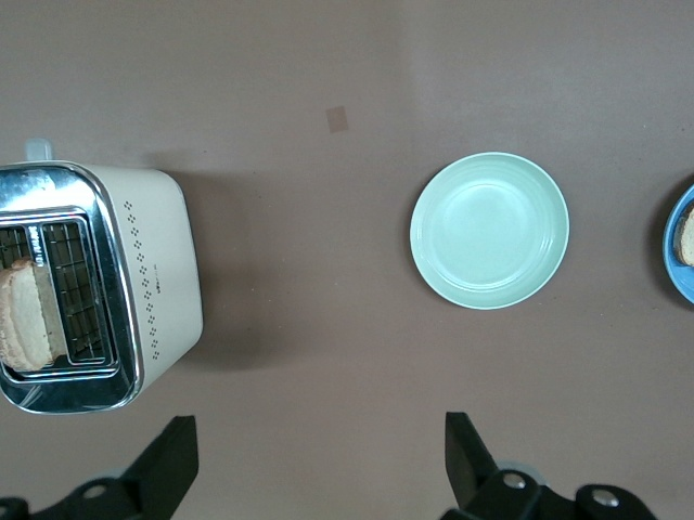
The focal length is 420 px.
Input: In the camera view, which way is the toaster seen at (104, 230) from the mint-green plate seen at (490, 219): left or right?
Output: left
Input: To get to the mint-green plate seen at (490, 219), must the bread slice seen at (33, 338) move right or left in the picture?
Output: right
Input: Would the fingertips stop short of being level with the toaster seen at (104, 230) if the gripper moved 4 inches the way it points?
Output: yep
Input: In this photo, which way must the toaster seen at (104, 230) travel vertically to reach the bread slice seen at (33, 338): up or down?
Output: down
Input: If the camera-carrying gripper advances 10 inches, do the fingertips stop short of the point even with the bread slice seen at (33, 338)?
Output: nope
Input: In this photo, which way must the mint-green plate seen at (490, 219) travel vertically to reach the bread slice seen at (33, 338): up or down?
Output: down
